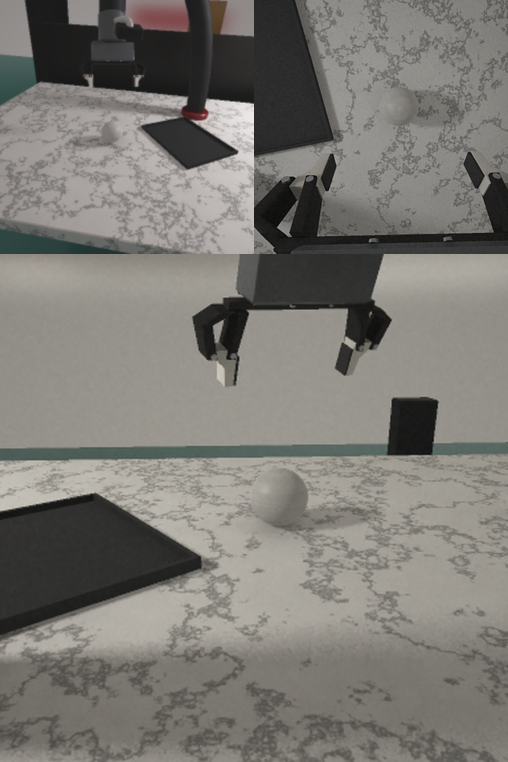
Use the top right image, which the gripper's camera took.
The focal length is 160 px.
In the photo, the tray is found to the left of the gripper.
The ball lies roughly nine centimetres from the fingertips.
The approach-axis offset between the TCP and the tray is fifteen centimetres.
